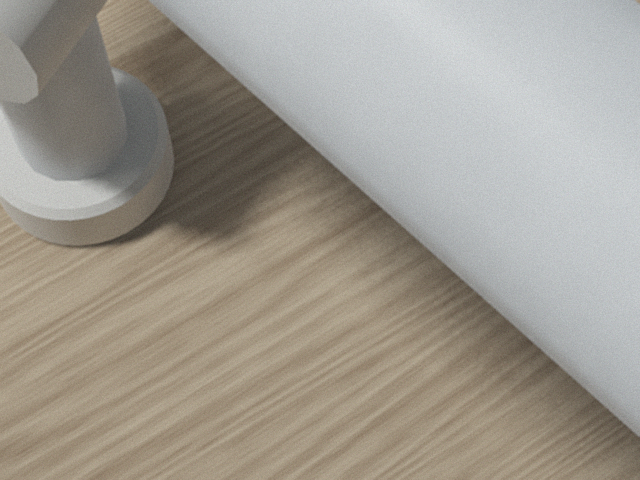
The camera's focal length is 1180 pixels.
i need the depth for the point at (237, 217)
24.1in

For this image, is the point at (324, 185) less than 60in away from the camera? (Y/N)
Y

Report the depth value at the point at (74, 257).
23.7in

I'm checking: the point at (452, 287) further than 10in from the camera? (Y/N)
Y

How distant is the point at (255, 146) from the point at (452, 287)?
5.2in

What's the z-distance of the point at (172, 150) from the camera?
24.5in

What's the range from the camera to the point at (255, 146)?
24.9in

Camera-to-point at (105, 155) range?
22.7in

